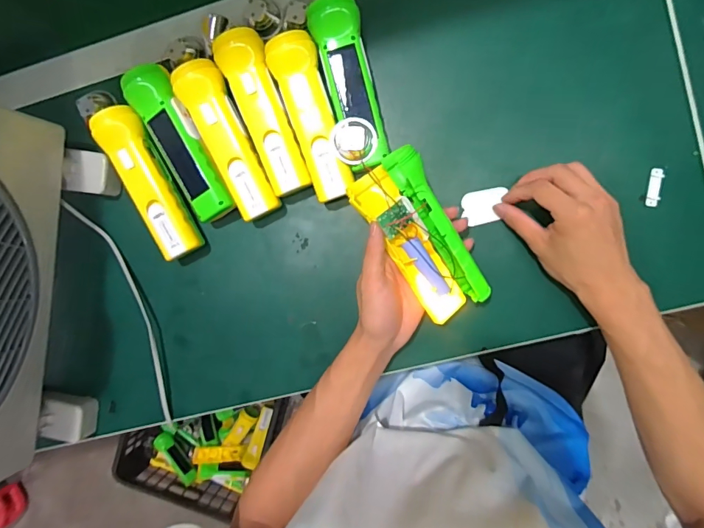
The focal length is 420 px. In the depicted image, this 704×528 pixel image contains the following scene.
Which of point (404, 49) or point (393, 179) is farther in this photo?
point (404, 49)

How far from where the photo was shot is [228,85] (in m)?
0.43

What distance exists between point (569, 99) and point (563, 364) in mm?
345

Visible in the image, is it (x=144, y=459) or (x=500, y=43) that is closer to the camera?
(x=500, y=43)

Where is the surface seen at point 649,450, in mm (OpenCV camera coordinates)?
(281, 176, 397)

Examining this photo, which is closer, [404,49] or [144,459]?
[404,49]

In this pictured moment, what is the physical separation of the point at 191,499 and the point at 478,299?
1141 mm

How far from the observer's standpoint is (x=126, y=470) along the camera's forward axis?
46.39 inches

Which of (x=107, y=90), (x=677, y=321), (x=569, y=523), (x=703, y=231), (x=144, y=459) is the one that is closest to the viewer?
(x=569, y=523)

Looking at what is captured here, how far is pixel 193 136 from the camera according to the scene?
435 millimetres

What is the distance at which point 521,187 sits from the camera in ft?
1.32

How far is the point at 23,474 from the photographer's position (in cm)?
127.5

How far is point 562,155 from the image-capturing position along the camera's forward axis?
1.453ft

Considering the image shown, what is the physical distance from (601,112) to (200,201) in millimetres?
425

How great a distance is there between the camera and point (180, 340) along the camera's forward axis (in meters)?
0.49

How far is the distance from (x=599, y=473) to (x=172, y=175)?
4.402 feet

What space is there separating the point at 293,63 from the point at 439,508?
427 millimetres

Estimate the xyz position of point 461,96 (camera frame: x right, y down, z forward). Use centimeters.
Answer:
(11.8, -18.2, 45.7)

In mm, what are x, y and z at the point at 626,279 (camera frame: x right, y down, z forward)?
(248, 14, 380)

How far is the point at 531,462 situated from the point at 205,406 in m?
0.36

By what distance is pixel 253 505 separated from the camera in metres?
0.42

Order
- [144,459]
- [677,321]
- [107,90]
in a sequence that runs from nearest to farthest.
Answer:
[107,90], [677,321], [144,459]

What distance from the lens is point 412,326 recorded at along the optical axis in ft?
1.41
